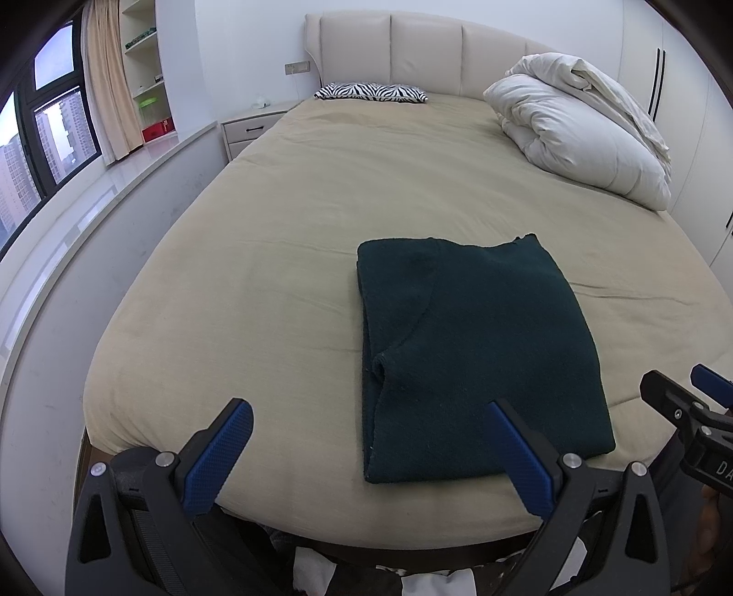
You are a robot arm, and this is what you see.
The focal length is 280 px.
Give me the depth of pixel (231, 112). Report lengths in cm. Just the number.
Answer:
148.0
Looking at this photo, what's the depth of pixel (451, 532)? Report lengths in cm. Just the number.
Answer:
16.5
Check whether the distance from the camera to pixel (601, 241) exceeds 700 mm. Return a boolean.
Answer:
False
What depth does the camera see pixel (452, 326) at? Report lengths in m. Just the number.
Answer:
0.255
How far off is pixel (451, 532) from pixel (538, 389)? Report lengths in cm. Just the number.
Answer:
14.2
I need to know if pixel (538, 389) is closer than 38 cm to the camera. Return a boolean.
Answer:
True
